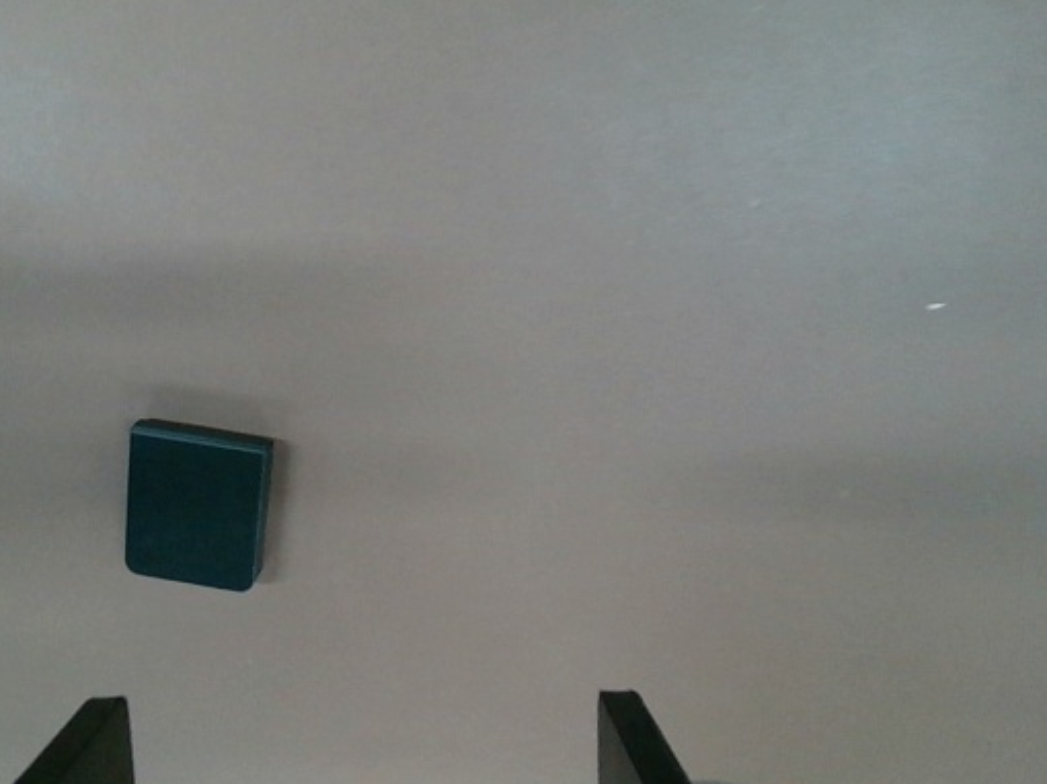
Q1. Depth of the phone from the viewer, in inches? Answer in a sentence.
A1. The distance from the camera to the phone is 16.1 inches.

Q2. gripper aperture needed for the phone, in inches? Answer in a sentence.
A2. Width-wise, the phone comes in at 2.8 inches.

